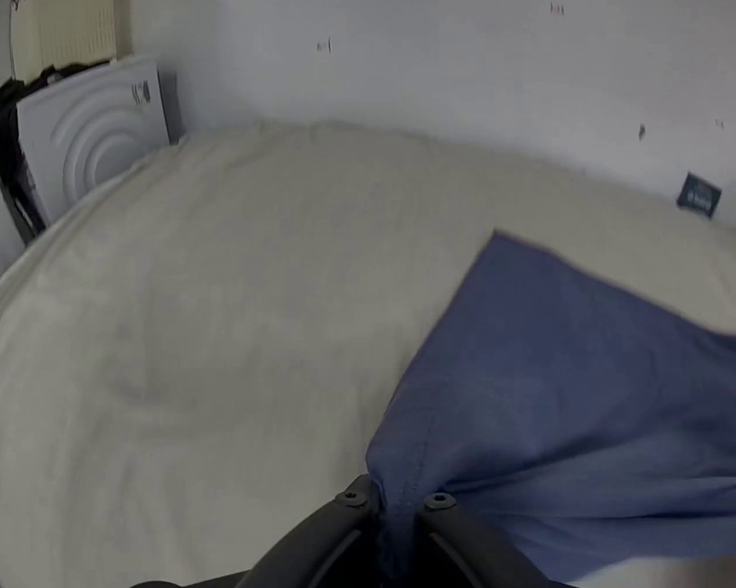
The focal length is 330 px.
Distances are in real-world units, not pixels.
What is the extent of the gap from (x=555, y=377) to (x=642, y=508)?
130 mm

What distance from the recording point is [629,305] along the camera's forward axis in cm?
31.7

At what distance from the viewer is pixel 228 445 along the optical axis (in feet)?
0.69

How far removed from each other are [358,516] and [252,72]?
126.5 cm

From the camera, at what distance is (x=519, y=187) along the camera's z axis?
586 millimetres

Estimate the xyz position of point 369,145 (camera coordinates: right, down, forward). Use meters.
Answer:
(-0.003, -0.349, 0.734)

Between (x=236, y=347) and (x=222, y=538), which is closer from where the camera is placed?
(x=222, y=538)

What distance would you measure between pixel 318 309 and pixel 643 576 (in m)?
0.36

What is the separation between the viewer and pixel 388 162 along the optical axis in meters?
0.64

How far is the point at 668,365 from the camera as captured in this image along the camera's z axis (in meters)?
0.24

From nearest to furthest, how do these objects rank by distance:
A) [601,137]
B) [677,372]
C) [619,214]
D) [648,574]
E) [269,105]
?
[648,574], [677,372], [619,214], [601,137], [269,105]

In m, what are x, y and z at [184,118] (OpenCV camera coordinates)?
(-0.750, -0.723, 1.108)

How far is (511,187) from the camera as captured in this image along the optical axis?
57.5 cm

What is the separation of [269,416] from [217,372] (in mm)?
67

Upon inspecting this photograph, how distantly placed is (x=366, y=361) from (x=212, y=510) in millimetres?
165

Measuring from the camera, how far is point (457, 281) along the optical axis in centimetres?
34.6

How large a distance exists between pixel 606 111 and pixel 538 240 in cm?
70.1

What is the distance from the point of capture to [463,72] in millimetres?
792

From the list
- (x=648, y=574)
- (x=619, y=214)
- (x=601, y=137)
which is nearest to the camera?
(x=648, y=574)

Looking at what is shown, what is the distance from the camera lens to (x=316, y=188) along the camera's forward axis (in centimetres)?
53.0

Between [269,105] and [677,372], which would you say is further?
[269,105]

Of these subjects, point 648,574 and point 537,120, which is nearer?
point 648,574

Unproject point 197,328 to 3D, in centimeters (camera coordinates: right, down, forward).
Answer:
(-16.7, 3.0, 29.8)
